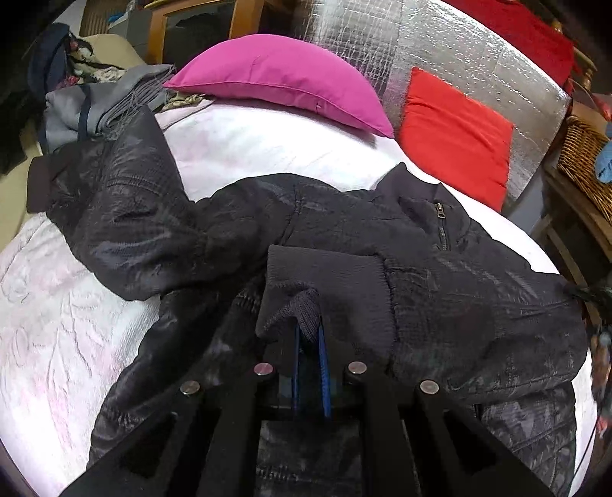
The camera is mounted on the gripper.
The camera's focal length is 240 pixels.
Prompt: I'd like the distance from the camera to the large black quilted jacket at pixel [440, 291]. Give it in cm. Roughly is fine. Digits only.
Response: 17

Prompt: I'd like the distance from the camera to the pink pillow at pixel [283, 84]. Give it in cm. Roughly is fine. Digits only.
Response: 29

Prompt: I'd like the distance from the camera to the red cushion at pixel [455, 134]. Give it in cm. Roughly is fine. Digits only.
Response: 49

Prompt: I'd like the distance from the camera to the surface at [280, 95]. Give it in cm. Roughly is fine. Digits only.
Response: 30

